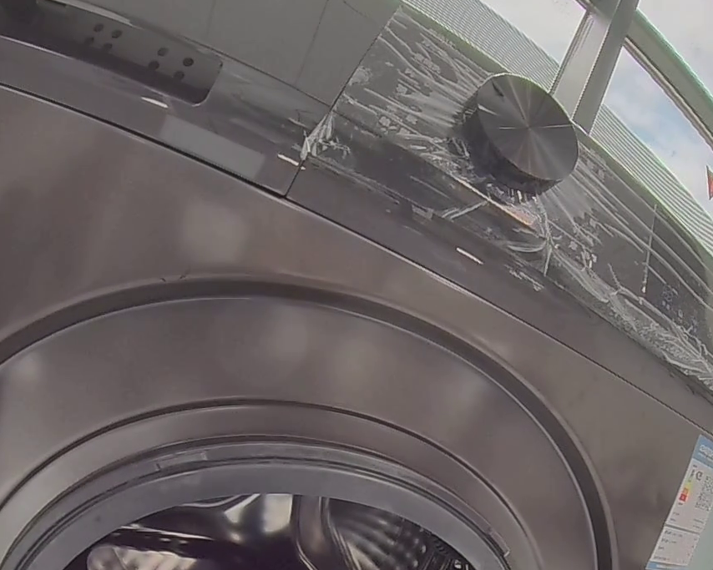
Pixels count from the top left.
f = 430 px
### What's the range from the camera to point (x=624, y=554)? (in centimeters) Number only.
21.3

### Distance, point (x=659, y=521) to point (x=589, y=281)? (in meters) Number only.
0.187

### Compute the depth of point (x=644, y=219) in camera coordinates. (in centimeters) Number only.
22.8

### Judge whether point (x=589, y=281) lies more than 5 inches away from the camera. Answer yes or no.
yes

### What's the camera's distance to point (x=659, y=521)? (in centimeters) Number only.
22.0

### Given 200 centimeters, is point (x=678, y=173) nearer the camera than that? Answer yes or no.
yes

